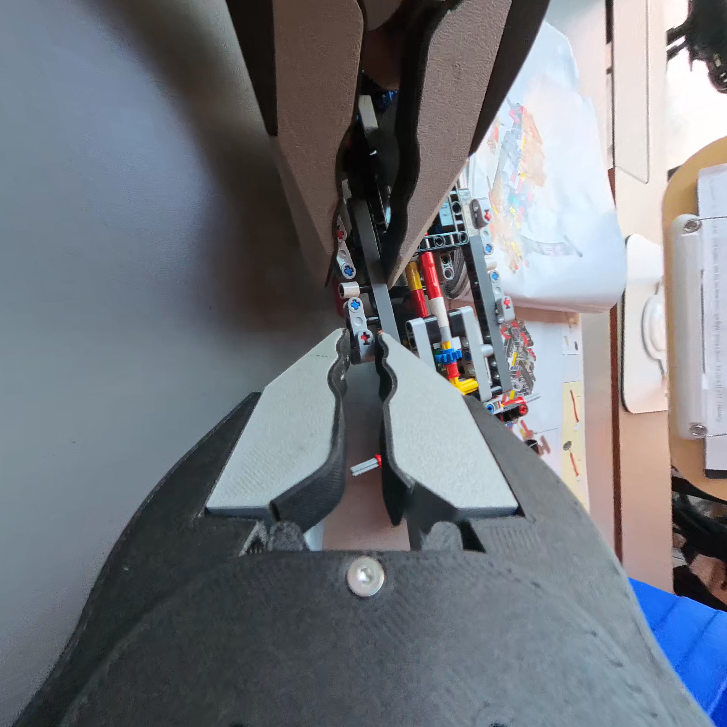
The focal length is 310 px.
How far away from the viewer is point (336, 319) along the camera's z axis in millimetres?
191

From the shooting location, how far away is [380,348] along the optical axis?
0.411ft

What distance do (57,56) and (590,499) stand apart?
512mm

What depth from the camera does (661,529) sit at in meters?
0.433

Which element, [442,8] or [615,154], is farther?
[615,154]

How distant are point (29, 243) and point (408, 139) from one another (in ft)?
0.511

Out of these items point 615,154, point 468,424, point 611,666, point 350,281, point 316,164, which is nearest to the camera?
point 611,666

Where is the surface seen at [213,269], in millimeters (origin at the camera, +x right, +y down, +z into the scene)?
(-77, -49, 158)

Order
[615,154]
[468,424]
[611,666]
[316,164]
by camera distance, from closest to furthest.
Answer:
1. [611,666]
2. [468,424]
3. [316,164]
4. [615,154]

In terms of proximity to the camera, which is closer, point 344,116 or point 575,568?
point 575,568

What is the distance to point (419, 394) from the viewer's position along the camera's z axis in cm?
9.6

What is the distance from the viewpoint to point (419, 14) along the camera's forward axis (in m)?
0.097

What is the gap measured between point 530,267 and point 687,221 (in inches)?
6.83

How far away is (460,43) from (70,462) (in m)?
0.211

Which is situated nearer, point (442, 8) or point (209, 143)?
point (442, 8)

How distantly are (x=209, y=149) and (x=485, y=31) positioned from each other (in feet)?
0.433

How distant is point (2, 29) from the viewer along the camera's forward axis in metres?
0.121

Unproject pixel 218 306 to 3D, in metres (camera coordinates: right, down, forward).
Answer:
(-0.075, -0.030, 0.159)

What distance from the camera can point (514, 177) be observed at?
24.9 cm

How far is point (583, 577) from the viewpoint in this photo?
5.4 centimetres

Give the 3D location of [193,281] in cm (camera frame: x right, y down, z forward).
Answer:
(-8.5, -4.1, 15.3)

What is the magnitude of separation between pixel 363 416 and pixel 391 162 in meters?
0.141

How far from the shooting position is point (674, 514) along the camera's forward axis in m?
1.670
